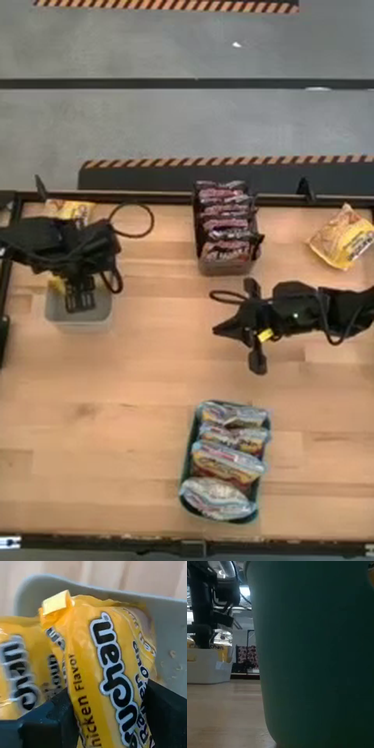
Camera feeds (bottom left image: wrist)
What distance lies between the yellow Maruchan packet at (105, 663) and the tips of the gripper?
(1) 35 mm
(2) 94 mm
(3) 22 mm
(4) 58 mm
(1)
